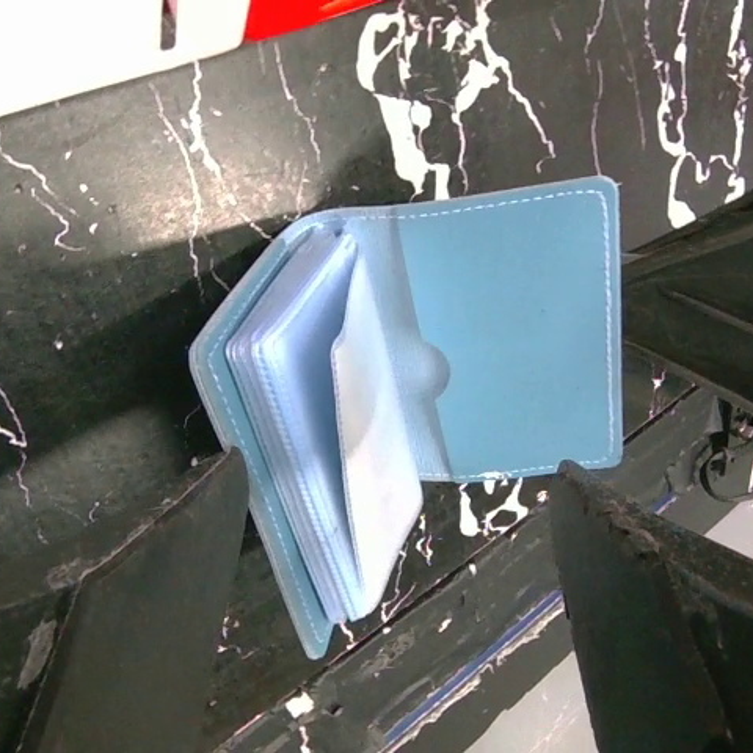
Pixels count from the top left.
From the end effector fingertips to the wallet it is 6 centimeters.
